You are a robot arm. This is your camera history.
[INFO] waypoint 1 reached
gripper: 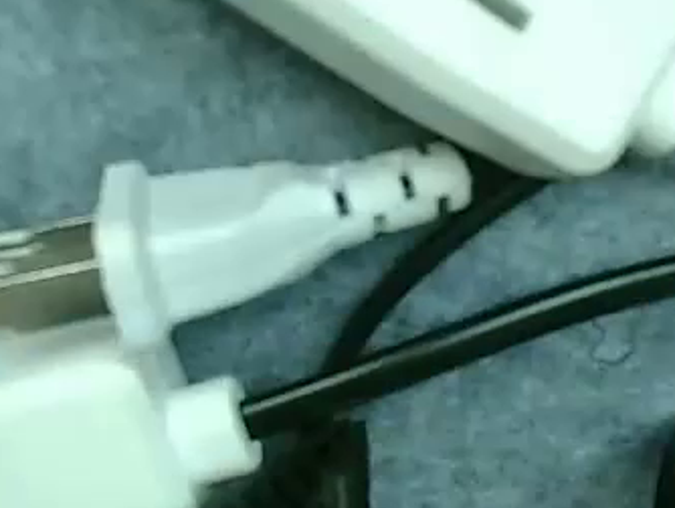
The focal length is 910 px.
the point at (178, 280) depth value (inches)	4
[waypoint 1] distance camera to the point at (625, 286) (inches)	5
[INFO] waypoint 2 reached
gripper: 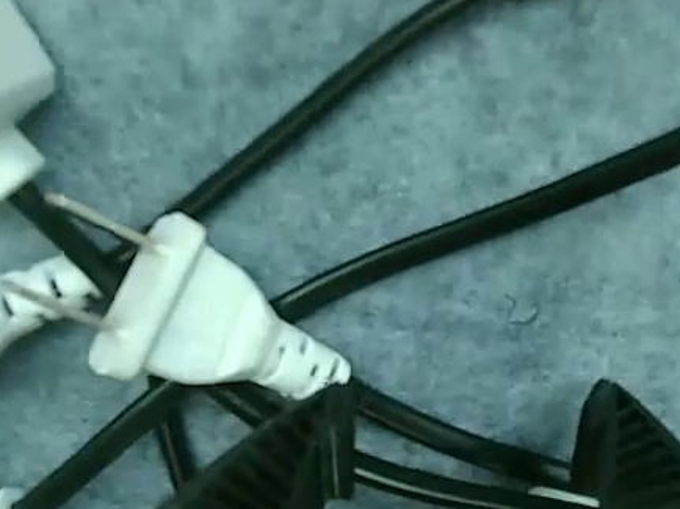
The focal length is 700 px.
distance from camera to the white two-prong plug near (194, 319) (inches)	5
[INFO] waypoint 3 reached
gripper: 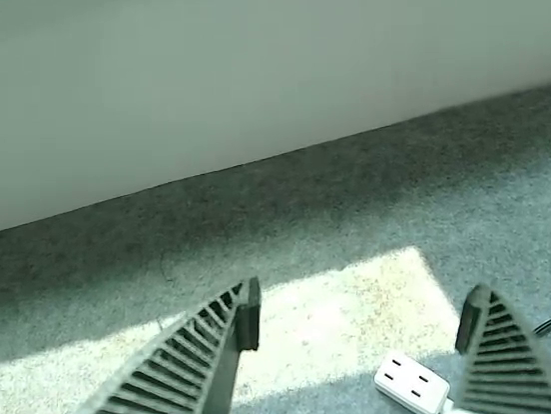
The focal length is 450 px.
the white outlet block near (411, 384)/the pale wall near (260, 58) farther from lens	pale wall
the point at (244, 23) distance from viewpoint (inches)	13
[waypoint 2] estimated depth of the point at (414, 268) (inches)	6
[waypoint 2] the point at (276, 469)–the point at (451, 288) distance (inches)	2
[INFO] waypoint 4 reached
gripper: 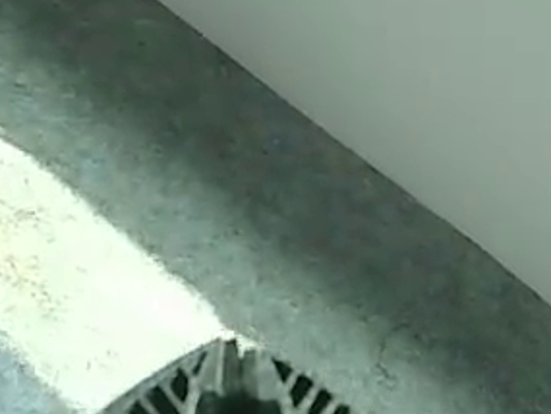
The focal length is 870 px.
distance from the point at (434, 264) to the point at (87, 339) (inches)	6
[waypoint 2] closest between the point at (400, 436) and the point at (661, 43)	point at (661, 43)
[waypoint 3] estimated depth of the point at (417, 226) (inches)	16
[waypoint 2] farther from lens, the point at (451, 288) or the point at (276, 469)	point at (451, 288)
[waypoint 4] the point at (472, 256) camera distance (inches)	16
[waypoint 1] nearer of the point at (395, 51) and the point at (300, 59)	point at (395, 51)
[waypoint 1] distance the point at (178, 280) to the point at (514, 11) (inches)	2
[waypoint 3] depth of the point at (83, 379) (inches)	15
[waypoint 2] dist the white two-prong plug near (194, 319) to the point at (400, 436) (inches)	2
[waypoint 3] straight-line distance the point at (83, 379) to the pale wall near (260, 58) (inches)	12
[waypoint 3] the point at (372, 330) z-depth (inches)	14
